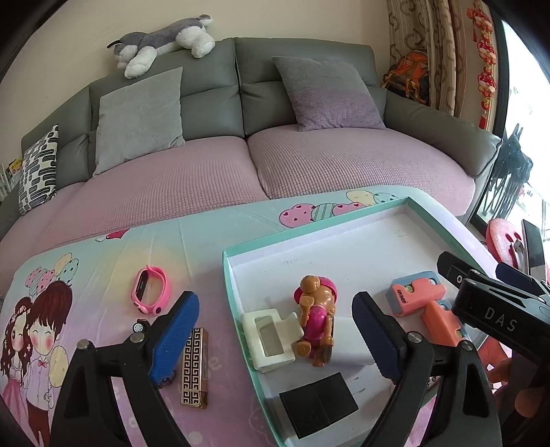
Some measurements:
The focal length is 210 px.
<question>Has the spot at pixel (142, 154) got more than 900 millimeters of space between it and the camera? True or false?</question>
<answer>false</answer>
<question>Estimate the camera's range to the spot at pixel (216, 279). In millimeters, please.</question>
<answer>~241 millimeters</answer>
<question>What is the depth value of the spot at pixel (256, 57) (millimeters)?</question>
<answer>~701 millimeters</answer>
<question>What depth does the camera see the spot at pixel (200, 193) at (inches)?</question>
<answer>~16.2 inches</answer>
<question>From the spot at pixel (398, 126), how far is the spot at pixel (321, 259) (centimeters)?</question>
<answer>~95.9 centimeters</answer>
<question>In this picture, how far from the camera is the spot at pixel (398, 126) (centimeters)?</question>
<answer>~79.4 centimeters</answer>
